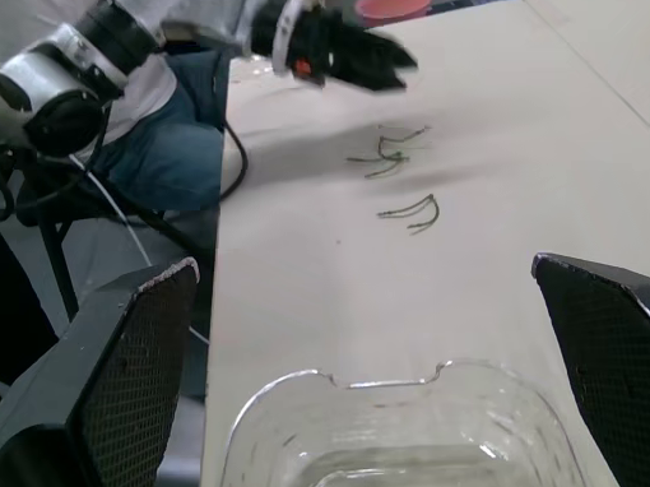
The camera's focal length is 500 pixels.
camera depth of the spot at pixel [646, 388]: 0.07 m
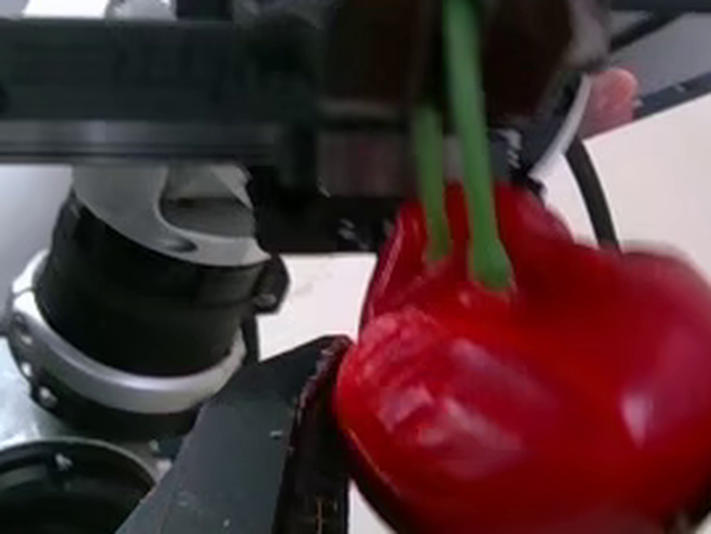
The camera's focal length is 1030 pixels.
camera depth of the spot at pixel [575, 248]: 0.09 m
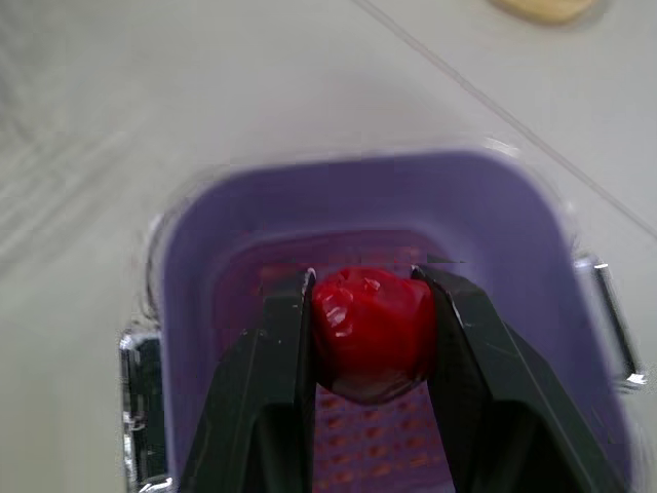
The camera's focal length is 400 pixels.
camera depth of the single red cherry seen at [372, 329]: 0.07 m
